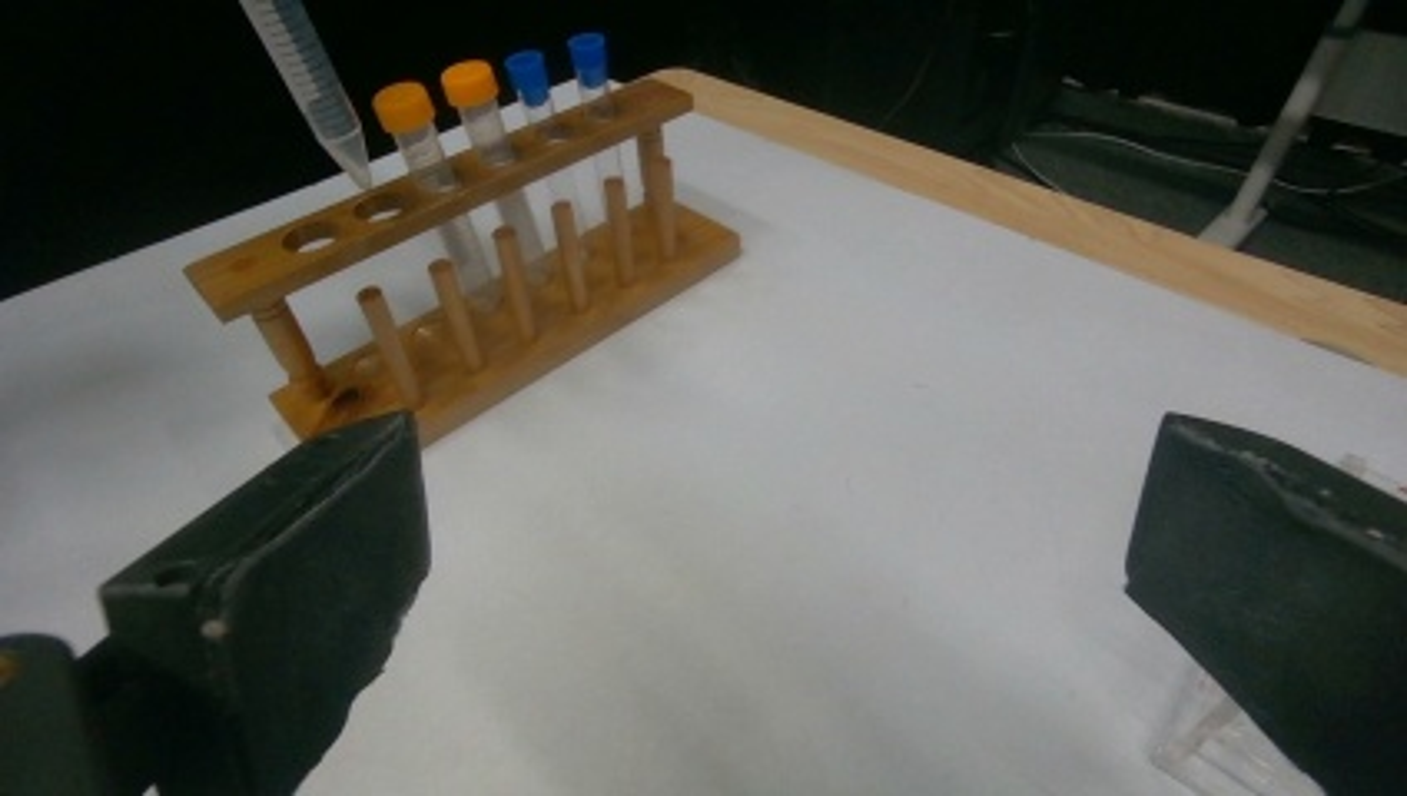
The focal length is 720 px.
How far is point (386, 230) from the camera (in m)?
0.287
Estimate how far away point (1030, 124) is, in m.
1.770
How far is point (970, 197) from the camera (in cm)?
48.7
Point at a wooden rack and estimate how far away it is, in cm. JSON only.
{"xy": [446, 363], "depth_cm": 33.3}
